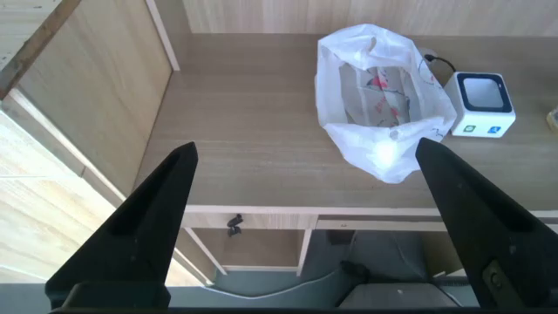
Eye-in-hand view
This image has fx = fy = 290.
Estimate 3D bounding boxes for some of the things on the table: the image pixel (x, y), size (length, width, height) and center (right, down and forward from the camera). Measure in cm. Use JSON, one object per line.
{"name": "white plastic bag", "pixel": [377, 96], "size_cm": [28.8, 23.5, 11.1], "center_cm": [18.1, -10.1, 52.5]}

